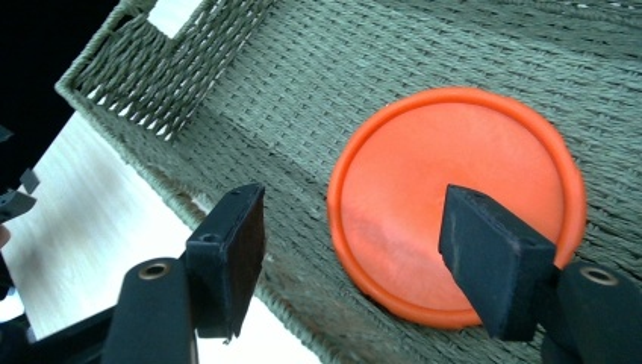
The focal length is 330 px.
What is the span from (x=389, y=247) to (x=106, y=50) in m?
0.269

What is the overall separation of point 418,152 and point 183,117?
24.7 centimetres

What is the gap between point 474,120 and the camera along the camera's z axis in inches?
8.42

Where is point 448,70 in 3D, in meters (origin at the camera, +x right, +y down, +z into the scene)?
(0.099, -0.086, 0.253)

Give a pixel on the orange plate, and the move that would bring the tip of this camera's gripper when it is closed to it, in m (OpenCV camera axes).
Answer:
(427, 179), offset (0.061, -0.008, 0.104)

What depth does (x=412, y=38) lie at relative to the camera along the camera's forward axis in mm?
275

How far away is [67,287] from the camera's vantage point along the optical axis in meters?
0.363

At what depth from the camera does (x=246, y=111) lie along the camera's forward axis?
1.069ft

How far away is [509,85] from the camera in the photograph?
0.231 meters

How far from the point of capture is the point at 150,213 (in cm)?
34.5

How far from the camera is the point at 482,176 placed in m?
0.204

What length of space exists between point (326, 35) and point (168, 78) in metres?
0.155

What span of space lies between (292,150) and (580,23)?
0.227 meters

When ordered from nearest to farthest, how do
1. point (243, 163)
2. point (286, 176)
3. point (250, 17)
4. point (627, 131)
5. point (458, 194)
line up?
point (458, 194), point (627, 131), point (286, 176), point (243, 163), point (250, 17)

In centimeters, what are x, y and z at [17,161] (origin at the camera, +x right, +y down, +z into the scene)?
(-46.9, -3.2, 50.6)

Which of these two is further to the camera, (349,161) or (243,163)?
(243,163)

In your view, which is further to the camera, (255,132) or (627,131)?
(255,132)

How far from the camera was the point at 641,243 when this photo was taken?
17.6 centimetres
